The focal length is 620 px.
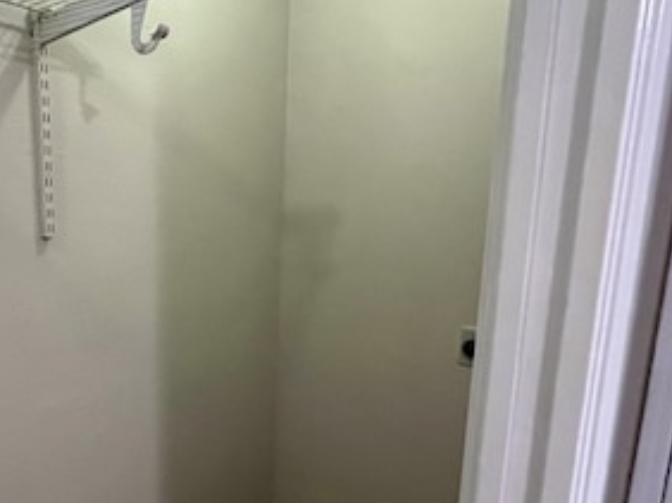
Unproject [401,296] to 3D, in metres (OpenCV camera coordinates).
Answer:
(0.16, 0.14, 1.91)

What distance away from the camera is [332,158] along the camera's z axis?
1.97m

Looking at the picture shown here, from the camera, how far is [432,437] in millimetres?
1889

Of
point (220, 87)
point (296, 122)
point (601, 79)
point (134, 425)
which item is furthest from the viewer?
point (296, 122)

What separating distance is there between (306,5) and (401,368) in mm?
1102

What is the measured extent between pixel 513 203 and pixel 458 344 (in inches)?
48.4

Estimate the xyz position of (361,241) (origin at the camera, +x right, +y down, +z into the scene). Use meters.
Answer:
(0.05, -0.02, 1.95)

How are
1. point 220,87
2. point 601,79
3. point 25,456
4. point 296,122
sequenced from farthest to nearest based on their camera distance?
point 296,122, point 220,87, point 25,456, point 601,79

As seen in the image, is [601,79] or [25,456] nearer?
[601,79]

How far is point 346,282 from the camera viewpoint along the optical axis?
77.5 inches

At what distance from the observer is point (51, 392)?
1.18m

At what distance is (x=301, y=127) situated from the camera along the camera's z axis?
200cm

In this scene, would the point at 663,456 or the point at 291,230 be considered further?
the point at 291,230

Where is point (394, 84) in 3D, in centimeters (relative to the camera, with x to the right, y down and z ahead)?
(13, -44, 189)

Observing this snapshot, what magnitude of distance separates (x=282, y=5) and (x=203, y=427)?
4.14 ft

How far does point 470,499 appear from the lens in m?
0.71

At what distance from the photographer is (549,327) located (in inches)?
26.2

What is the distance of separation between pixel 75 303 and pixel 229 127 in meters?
0.73

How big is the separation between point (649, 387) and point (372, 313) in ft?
2.22

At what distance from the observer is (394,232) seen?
1906 millimetres

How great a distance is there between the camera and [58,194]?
1188 millimetres

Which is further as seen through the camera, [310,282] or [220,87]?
[310,282]

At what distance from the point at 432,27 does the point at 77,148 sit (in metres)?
1.04
